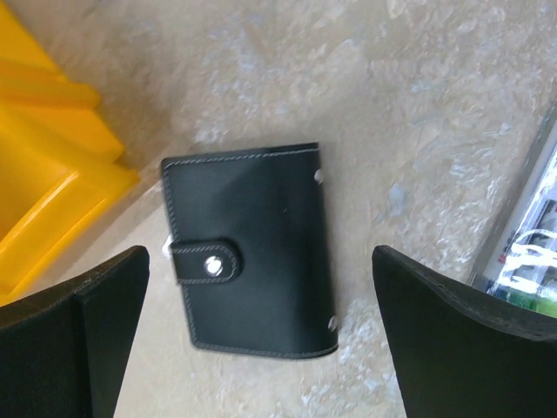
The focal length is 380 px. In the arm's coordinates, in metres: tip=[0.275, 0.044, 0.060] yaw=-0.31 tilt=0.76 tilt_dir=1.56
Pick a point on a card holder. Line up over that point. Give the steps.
Card holder: at (253, 245)
Where the gripper would land: (276, 238)
Gap right in the image ≈ -0.010 m
Gap up in the image ≈ -0.003 m
Image right, in the arm's axes = (cos(yaw), sin(yaw)) = (cos(-0.31), sin(-0.31)) = (0.952, -0.305)
Image up, in the arm's axes = (-sin(yaw), cos(yaw)) = (0.305, 0.952)
Move = gap right * image right + gap up * image up = -0.010 * (0.952, -0.305) + (-0.003) * (0.305, 0.952) = (-0.010, 0.000) m
Target = tip + move = (0.275, 0.044) + (-0.010, 0.000) = (0.265, 0.044) m
Length of the move = sqrt((-0.010)^2 + 0.000^2) = 0.010 m
Lined up to begin with (within 0.02 m)? 0.010 < 0.02, so yes
